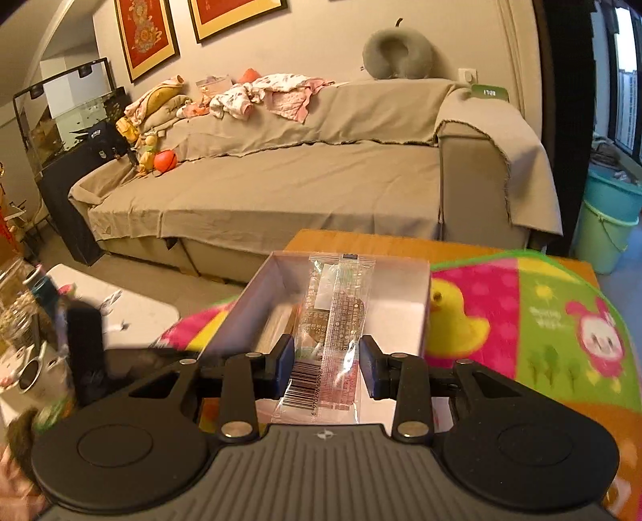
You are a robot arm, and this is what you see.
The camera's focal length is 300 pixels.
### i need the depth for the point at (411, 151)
108.0 centimetres

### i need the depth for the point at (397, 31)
112.2 centimetres

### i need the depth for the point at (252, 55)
145.5 centimetres

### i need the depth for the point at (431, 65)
120.4 centimetres

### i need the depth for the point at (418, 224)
73.2 centimetres

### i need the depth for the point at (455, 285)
37.8 centimetres

